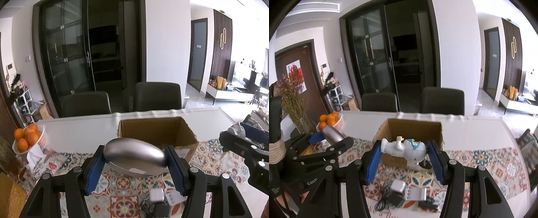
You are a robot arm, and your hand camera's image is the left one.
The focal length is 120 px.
Tell me how much more distant the cardboard box @ 156,133 is than the silver oval case @ 134,156. Measure in inches. A rough figure will do. Answer: The cardboard box @ 156,133 sits 14 inches further back.
Range to the point at 41,96 in inches? A rough figure will do. Answer: Maybe 55 inches.
Is the camera more than 100 inches away from the point at 89,63? Reply YES or NO. Answer: NO.
